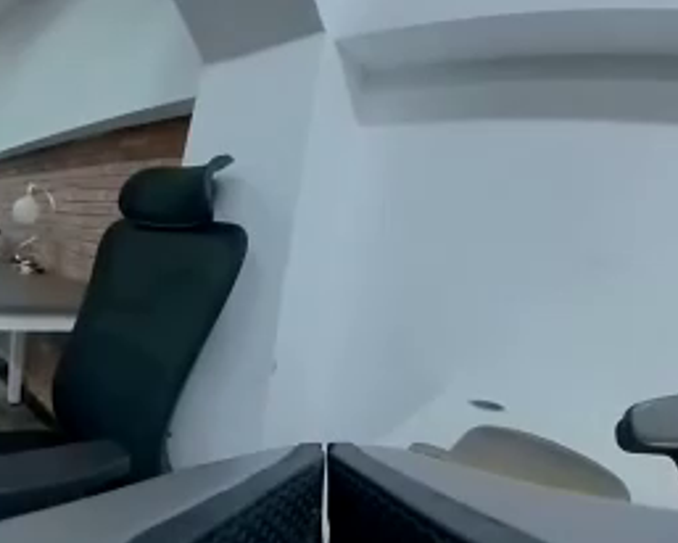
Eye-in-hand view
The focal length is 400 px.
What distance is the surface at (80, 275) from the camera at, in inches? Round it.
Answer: 60in.
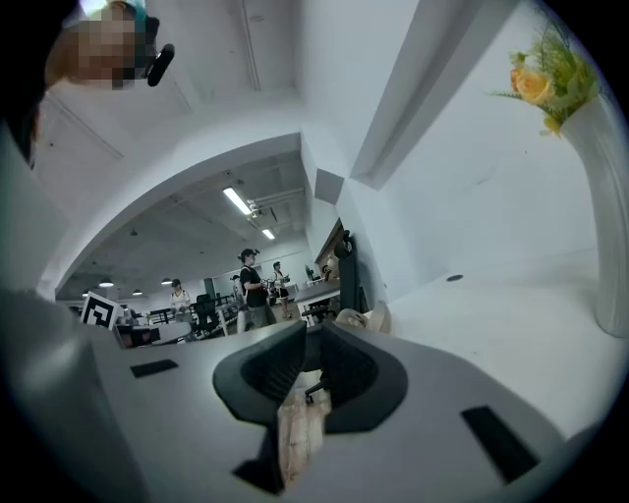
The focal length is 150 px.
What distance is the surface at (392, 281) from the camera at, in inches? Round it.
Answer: 32in.
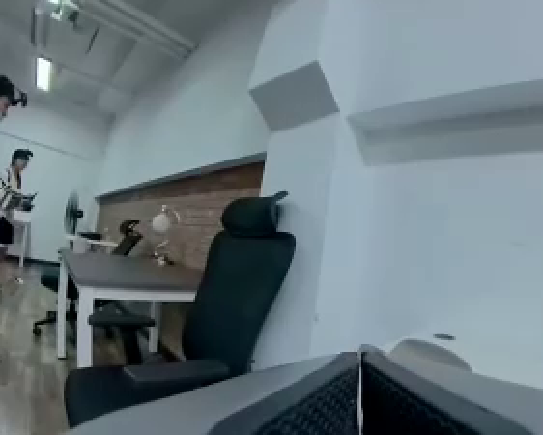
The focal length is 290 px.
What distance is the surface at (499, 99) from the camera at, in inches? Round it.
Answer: 25in.
